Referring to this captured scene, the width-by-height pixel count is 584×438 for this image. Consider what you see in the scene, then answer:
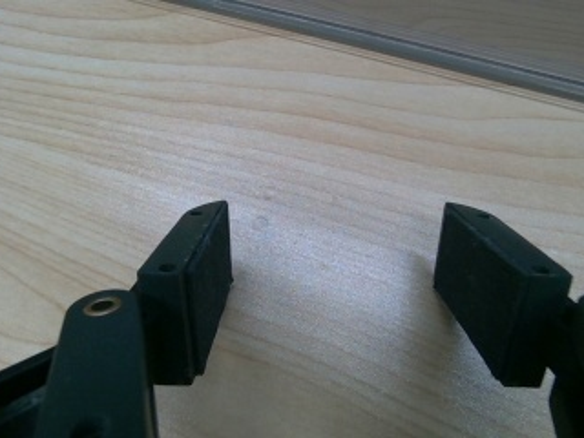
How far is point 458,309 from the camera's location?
8.3 centimetres

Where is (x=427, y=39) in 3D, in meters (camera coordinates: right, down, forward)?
(0.055, -0.072, 0.157)

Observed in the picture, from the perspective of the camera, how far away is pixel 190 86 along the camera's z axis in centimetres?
14.8

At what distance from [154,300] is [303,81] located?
10.7 cm

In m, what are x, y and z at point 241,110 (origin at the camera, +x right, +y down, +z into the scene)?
(-0.018, -0.039, 0.142)

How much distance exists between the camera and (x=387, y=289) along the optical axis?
11.0 cm

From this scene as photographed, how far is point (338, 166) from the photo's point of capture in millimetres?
130

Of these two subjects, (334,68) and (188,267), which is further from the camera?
(334,68)

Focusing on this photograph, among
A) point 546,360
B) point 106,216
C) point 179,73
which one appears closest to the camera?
point 546,360

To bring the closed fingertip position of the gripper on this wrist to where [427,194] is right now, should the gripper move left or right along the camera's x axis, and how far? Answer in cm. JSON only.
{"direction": "right", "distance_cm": 3.1}

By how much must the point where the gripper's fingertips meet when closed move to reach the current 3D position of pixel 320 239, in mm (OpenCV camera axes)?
(-3, 0, 5)

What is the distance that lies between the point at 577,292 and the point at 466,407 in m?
0.048

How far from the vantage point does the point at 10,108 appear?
5.64 inches

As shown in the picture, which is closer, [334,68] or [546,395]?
[546,395]

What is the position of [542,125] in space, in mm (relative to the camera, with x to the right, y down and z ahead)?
(89, -33, 137)

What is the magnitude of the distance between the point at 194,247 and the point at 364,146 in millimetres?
78

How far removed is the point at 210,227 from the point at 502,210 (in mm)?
91

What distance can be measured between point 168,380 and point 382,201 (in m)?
0.080

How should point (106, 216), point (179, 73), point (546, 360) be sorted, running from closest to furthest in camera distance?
point (546, 360), point (106, 216), point (179, 73)

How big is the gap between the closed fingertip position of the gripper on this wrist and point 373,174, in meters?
0.030

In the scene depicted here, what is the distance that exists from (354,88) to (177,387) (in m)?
0.114

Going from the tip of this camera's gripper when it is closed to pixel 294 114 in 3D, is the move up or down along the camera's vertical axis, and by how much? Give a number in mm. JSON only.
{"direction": "up", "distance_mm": 44}

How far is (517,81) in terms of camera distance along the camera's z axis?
0.147 metres

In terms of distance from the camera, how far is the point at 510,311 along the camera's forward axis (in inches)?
2.60

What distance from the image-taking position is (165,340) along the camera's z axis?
69 mm

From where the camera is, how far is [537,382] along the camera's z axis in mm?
68
